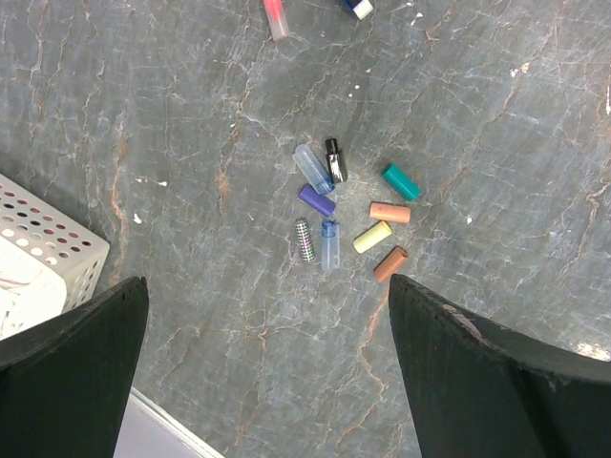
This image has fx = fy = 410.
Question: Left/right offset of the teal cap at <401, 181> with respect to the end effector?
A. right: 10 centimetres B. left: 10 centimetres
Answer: A

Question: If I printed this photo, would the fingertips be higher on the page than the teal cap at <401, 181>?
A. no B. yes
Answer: A

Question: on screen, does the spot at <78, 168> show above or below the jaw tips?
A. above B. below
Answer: A

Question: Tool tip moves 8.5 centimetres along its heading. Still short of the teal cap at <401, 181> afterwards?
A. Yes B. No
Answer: A

